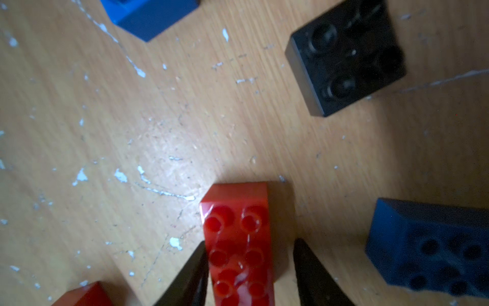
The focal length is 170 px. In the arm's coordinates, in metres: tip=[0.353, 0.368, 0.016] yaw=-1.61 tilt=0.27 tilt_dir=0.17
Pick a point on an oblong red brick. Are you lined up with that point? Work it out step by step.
Oblong red brick: pixel (238, 227)
Going straight down, the gripper lands at: (248, 249)
Offset right in the image ≈ -0.004 m
Offset up in the image ≈ 0.023 m
Image right, in the arm's axes = (cos(yaw), sin(yaw)) = (cos(-1.61), sin(-1.61)) = (-0.039, -0.999)
Image up, in the arm's axes = (-sin(yaw), cos(yaw)) = (0.999, -0.039)
Move = offset right · image right + offset up · image up = -0.004 · (-0.039, -0.999) + 0.023 · (0.999, -0.039) = (0.023, 0.003) m
Goal = tip + move = (0.353, 0.368) + (0.023, 0.003) = (0.376, 0.371) m
Distance to move = √(0.023² + 0.003²) = 0.023 m
Lined up (within 0.02 m)? 0.023 ≥ 0.02, so no
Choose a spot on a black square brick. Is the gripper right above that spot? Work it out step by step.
Black square brick: pixel (344, 58)
Going straight down, the gripper lands at: (248, 249)
Offset right in the image ≈ 0.034 m
Offset up in the image ≈ 0.087 m
Image right, in the arm's axes = (cos(yaw), sin(yaw)) = (cos(-1.61), sin(-1.61)) = (-0.039, -0.999)
Image up, in the arm's axes = (-sin(yaw), cos(yaw)) = (0.999, -0.039)
Move = offset right · image right + offset up · image up = 0.034 · (-0.039, -0.999) + 0.087 · (0.999, -0.039) = (0.086, -0.037) m
Goal = tip + move = (0.353, 0.368) + (0.086, -0.037) = (0.439, 0.331) m
Distance to move = √(0.086² + (-0.037)²) = 0.094 m
Lined up (within 0.02 m)? 0.094 ≥ 0.02, so no
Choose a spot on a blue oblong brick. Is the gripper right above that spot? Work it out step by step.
Blue oblong brick: pixel (428, 246)
Going straight down, the gripper lands at: (248, 249)
Offset right in the image ≈ 0.078 m
Offset up in the image ≈ 0.017 m
Image right, in the arm's axes = (cos(yaw), sin(yaw)) = (cos(-1.61), sin(-1.61)) = (-0.039, -0.999)
Image up, in the arm's axes = (-sin(yaw), cos(yaw)) = (0.999, -0.039)
Move = offset right · image right + offset up · image up = 0.078 · (-0.039, -0.999) + 0.017 · (0.999, -0.039) = (0.014, -0.079) m
Goal = tip + move = (0.353, 0.368) + (0.014, -0.079) = (0.367, 0.289) m
Distance to move = √(0.014² + (-0.079)²) = 0.080 m
Lined up (within 0.02 m)? 0.080 ≥ 0.02, so no
